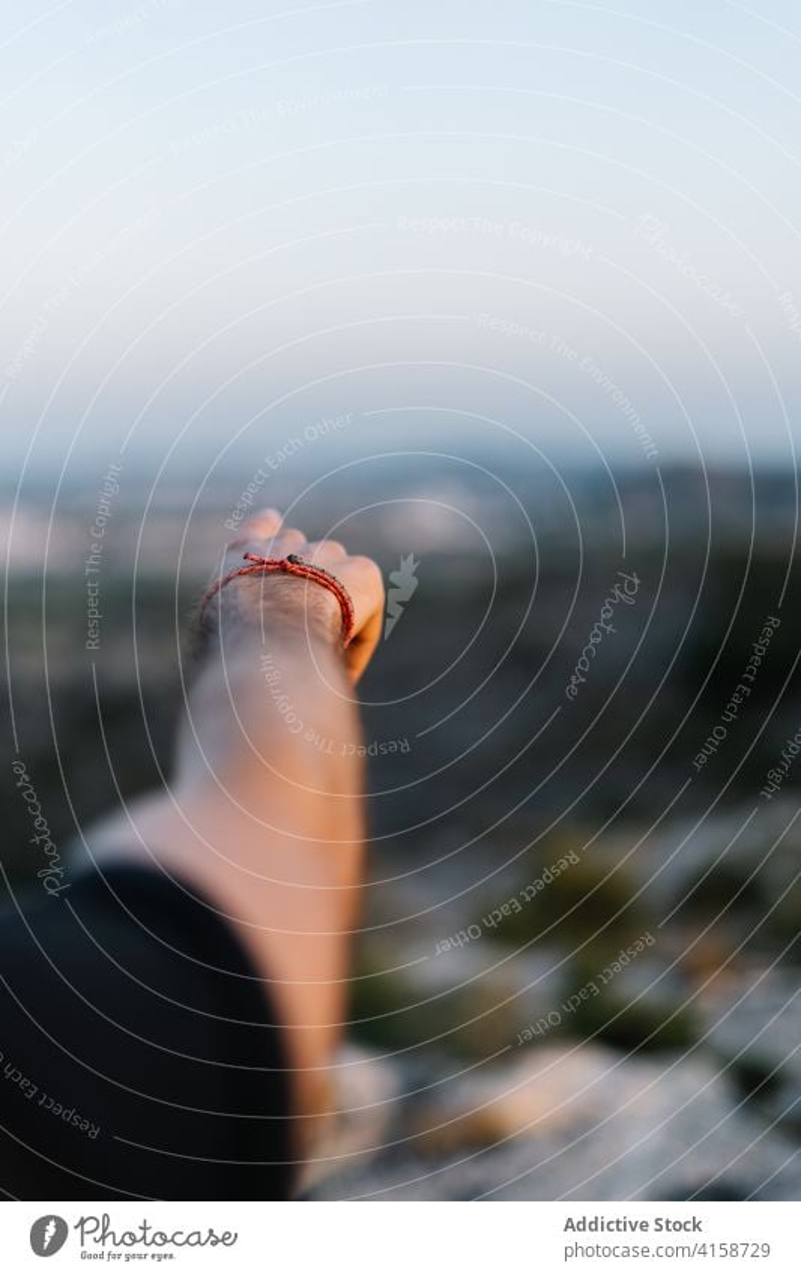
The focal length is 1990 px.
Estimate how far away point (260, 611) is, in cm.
100.3
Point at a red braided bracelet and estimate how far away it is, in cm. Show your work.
Position in the image: (292, 569)
Edges: (229, 571), (352, 599)
Size in pixels = sqrt((352 - 229)**2 + (599 - 571)**2) = 126 px
True size ~ 6.3 cm
Distance from the camera = focal length * true size / size in pixels = 1990 * 6.3 / 126 = 99.5 cm
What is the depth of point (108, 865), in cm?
88.1
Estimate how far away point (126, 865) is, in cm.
88.5
